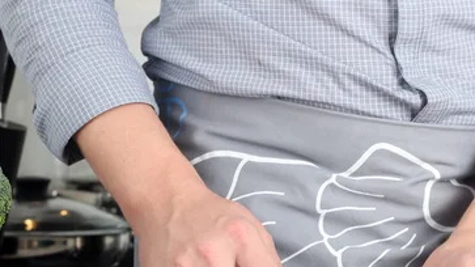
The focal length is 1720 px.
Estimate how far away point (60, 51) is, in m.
1.508
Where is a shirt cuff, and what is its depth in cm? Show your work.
Position in the image: (85, 94)
Edge pixels: (38, 132), (132, 56)
Size in pixels = sqrt((132 - 38)^2 + (132 - 56)^2) = 121 px
Physical size: about 10.5 cm
Distance = focal length * physical size / size in pixels = 1720 * 10.5 / 121 = 149.3 cm
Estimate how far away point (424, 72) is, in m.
1.561
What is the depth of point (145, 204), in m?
1.439
